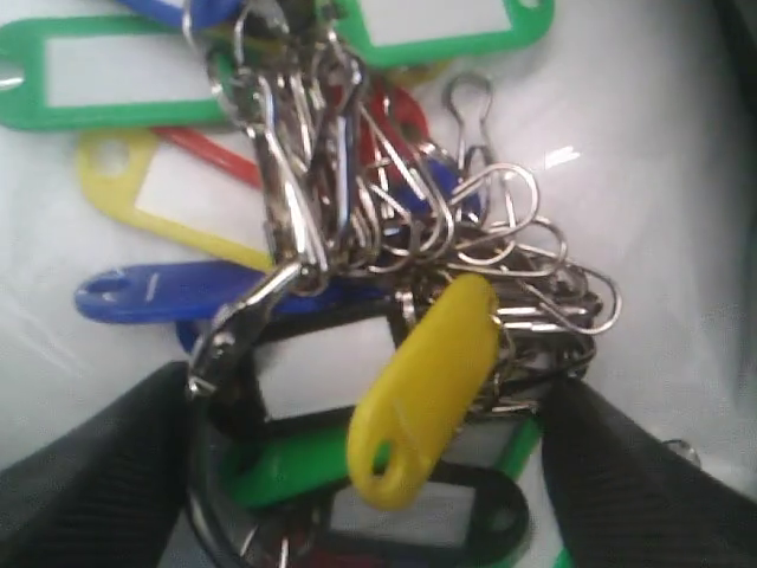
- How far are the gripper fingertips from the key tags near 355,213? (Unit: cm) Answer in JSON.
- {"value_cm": 4.4}
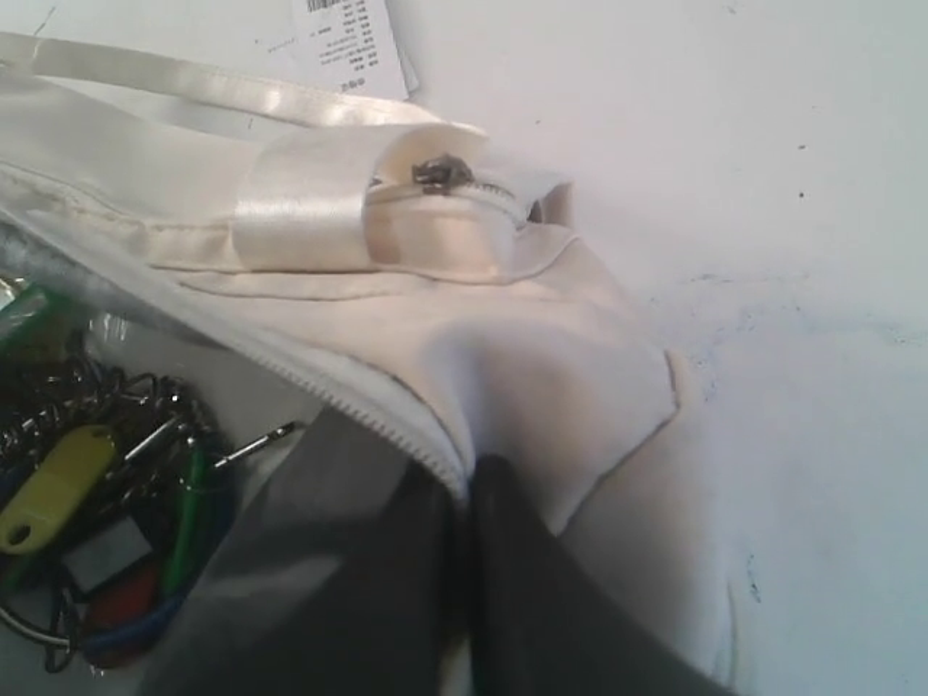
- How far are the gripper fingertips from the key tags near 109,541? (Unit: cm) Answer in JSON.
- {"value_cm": 17.0}
